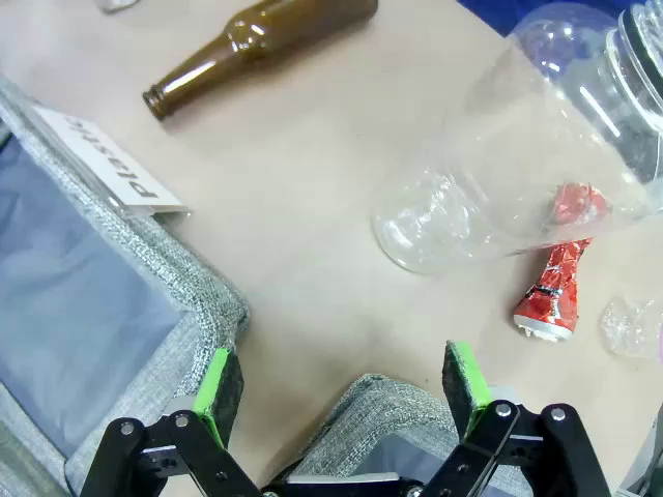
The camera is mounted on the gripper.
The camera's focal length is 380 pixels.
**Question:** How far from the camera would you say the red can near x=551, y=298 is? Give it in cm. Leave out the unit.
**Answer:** 23.7

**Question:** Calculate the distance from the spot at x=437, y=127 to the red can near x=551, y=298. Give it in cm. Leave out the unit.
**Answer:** 16.1

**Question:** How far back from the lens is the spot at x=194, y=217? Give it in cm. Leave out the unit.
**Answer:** 25.2

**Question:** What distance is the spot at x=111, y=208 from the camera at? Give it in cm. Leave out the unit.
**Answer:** 15.3

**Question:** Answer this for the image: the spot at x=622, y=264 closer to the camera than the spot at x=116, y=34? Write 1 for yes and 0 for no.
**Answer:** 0

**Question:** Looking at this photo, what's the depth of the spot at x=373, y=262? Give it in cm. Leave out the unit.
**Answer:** 26.6

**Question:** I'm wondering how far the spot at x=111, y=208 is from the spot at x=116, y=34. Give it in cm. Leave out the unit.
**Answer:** 23.0

